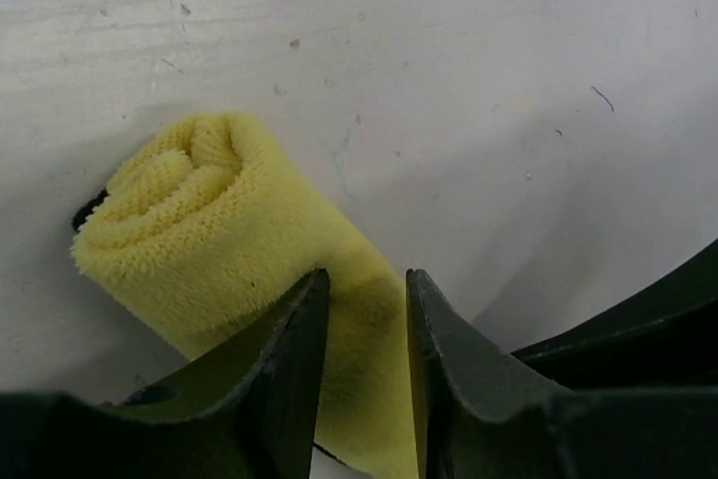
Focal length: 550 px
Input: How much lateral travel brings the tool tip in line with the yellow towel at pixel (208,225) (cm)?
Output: Estimate: 3.3 cm left.
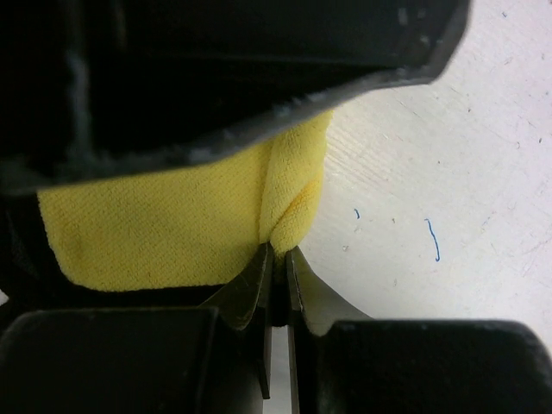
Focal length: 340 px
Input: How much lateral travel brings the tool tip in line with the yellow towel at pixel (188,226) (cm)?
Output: Estimate: 3.7 cm left.
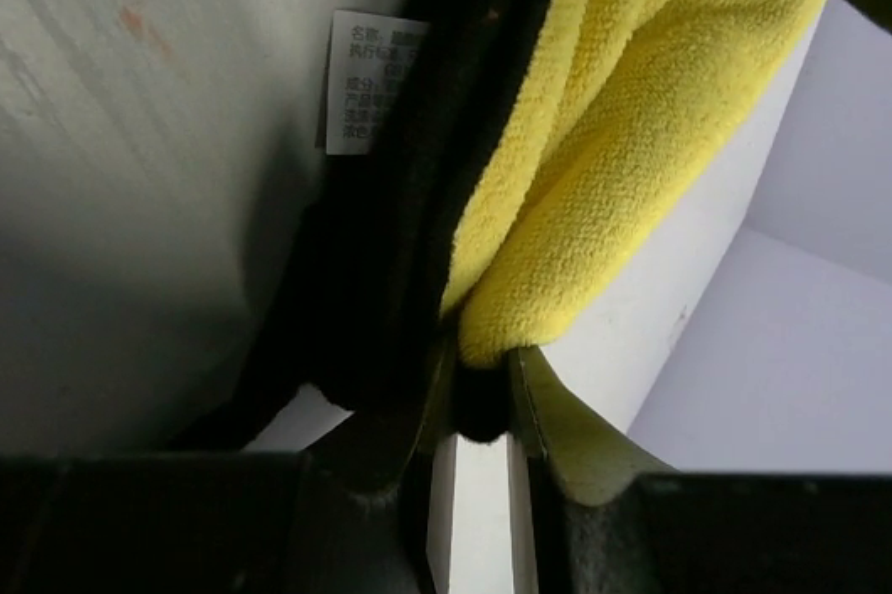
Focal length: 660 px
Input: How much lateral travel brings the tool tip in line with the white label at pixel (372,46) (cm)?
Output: Estimate: 1.5 cm left.
